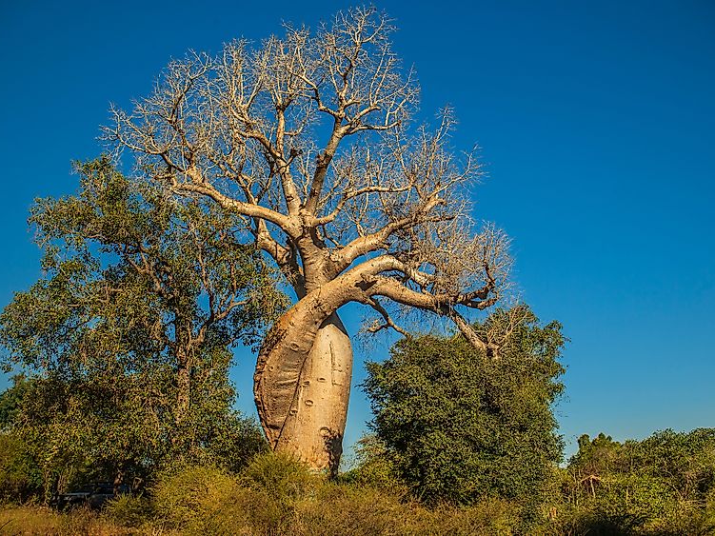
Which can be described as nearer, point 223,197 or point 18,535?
point 18,535

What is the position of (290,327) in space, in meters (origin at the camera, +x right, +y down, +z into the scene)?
(-1.20, 1.08, 12.85)

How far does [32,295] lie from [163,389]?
271 centimetres

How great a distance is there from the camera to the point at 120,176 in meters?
12.8

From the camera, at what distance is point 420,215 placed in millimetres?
14368

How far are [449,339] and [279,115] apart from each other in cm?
582

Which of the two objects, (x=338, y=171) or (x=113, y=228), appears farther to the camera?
(x=338, y=171)

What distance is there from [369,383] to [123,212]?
17.3ft

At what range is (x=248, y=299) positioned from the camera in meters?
12.9

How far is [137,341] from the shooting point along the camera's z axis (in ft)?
39.7

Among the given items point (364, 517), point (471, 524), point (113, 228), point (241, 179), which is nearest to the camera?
point (364, 517)

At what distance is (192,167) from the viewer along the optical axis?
14562 mm

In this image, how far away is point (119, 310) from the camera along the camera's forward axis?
464 inches

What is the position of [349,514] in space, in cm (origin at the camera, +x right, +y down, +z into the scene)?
(-9, 303, 875)

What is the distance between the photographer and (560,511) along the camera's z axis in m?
12.7

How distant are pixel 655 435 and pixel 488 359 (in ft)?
17.7

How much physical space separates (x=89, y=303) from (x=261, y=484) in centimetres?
429

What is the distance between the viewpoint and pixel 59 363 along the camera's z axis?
12.1 metres

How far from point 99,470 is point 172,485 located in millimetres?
5288

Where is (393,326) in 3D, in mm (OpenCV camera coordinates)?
(775, 1244, 15284)

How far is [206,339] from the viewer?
12.9 meters

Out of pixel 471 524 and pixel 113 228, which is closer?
pixel 471 524

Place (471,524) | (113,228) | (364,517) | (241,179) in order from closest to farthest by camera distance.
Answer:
(364,517) < (471,524) < (113,228) < (241,179)
